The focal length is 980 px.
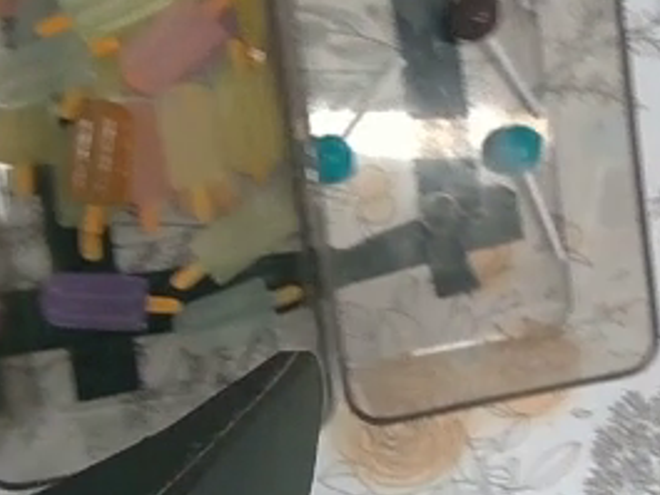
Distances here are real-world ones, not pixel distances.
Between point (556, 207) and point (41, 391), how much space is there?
154 mm

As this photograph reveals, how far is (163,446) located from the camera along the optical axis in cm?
10.7

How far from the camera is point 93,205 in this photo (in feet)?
0.891

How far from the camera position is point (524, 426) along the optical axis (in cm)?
29.1

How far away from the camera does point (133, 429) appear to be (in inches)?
11.19

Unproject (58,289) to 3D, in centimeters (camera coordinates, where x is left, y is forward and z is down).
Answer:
(7.2, 27.8, 1.2)

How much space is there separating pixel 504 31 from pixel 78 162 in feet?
0.403

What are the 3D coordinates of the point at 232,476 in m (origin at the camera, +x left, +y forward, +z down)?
(0.010, 0.107, 0.024)

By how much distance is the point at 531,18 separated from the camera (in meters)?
0.281

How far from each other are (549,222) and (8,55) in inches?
6.04

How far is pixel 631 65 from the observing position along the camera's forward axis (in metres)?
0.284

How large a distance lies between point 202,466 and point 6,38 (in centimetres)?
19.6

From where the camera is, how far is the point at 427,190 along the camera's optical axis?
0.283 meters

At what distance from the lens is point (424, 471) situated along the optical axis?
0.290 meters

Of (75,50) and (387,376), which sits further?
(387,376)

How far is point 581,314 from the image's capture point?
289 millimetres

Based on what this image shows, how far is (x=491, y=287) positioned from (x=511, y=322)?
12 millimetres

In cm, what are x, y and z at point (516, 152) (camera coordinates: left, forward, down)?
(-5.5, 28.3, -2.8)

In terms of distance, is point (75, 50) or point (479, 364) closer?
point (75, 50)

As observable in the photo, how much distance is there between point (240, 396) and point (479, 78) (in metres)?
0.179

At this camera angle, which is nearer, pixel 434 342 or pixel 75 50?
pixel 75 50
